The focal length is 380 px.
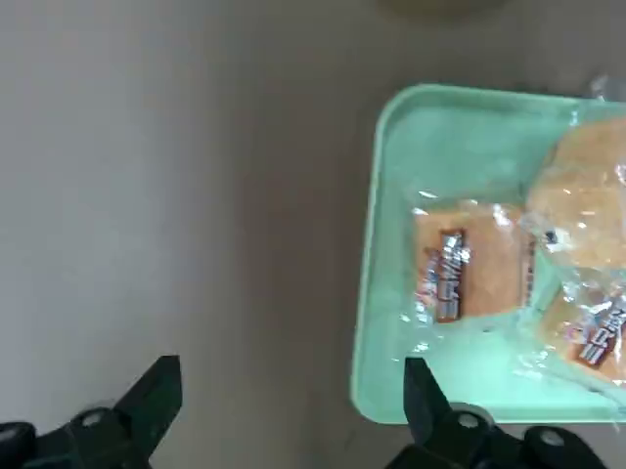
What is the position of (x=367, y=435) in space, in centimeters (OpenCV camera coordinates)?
(4.6, 17.0, 32.7)

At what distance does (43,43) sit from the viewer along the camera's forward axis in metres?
0.24

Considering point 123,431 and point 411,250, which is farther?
point 411,250

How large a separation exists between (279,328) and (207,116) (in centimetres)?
16.5

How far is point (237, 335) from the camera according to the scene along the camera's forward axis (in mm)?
296

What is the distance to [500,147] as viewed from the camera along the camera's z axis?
0.917 ft

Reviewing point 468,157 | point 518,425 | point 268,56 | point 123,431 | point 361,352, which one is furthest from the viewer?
point 518,425

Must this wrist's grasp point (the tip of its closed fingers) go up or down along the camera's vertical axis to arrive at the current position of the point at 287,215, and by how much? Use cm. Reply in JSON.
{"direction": "up", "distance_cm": 6.9}

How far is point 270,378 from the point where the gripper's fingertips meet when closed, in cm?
16.6

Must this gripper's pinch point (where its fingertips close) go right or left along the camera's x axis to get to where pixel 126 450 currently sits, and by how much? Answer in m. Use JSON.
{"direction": "left", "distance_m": 0.030}

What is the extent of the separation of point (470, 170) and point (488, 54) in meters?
0.08

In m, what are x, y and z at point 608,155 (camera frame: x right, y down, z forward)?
(0.185, -0.053, 0.236)

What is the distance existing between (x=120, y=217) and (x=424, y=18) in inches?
9.93

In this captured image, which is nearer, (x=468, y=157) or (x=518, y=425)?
(x=468, y=157)

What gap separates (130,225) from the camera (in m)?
0.27

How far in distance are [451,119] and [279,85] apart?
12.4 centimetres

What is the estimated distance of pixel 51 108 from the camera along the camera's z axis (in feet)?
0.82

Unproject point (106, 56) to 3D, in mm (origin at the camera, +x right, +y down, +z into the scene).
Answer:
(-136, -120, 245)

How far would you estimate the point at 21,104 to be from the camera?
0.25m

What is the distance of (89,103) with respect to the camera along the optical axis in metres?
0.25

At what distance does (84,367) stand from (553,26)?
42.8 centimetres

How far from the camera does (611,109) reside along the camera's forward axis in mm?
279

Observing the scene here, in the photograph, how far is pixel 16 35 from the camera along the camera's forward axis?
239 mm

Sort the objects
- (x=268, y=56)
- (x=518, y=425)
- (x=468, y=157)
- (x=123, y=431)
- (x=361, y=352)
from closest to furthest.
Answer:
(x=123, y=431) < (x=268, y=56) < (x=468, y=157) < (x=361, y=352) < (x=518, y=425)

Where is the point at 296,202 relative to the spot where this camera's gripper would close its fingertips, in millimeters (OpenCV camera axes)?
(-5, -78, 121)

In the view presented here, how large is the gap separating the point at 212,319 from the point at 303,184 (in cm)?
12.5
